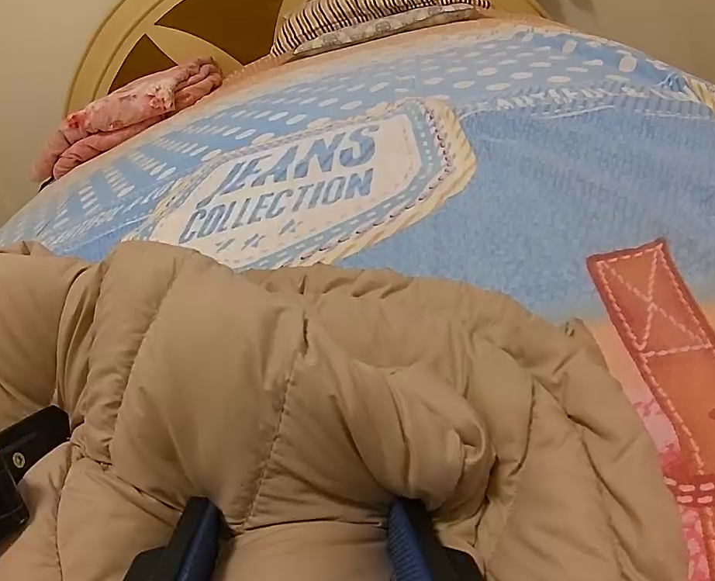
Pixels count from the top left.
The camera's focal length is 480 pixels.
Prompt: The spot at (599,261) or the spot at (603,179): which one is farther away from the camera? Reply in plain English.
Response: Of the spot at (599,261) and the spot at (603,179), the one sitting further away is the spot at (603,179).

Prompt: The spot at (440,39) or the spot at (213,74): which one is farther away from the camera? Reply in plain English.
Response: Of the spot at (440,39) and the spot at (213,74), the one sitting further away is the spot at (213,74).

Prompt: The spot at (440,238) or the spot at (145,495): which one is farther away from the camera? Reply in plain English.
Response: Of the spot at (440,238) and the spot at (145,495), the one sitting further away is the spot at (440,238).

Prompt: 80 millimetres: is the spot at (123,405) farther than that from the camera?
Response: Yes

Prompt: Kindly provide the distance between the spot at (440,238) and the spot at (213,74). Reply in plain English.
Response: The distance separating the spot at (440,238) and the spot at (213,74) is roughly 1438 millimetres.

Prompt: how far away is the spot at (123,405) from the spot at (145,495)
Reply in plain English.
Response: The actual distance between the spot at (145,495) and the spot at (123,405) is close to 23 millimetres.

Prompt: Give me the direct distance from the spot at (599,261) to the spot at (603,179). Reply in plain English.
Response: Measured point to point, the spot at (599,261) and the spot at (603,179) are 91 millimetres apart.

